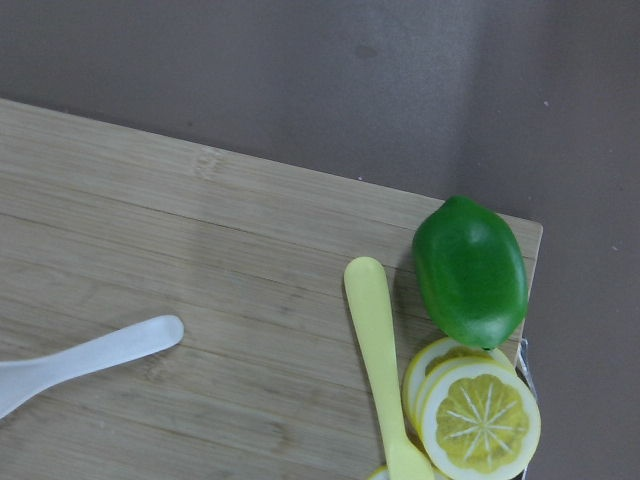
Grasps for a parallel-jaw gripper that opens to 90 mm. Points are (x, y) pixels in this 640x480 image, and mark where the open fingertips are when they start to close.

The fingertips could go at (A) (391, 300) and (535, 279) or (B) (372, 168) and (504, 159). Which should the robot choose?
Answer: A

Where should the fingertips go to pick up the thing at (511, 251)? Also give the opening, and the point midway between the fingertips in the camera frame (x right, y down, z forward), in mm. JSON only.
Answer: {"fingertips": [[393, 282], [526, 260]], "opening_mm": 67, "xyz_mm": [69, 17, 231]}

